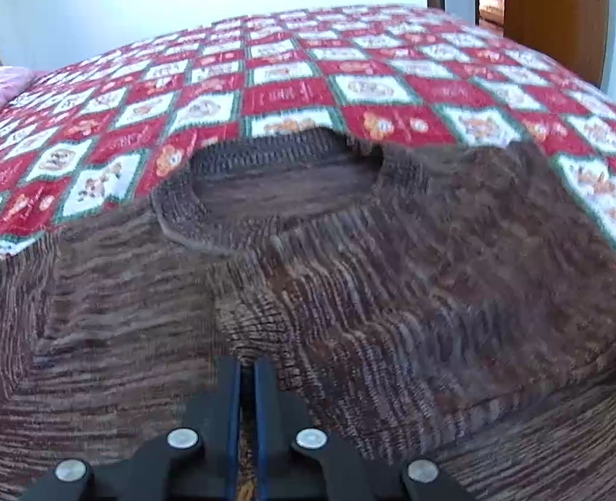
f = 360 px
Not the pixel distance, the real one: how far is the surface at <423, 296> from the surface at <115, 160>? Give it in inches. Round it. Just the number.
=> 13
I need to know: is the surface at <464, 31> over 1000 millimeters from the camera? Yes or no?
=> no
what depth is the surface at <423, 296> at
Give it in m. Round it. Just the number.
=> 0.16
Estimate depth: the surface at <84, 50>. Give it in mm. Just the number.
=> 1528
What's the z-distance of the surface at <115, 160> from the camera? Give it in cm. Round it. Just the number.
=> 33
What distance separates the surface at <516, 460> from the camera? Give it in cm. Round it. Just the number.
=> 11
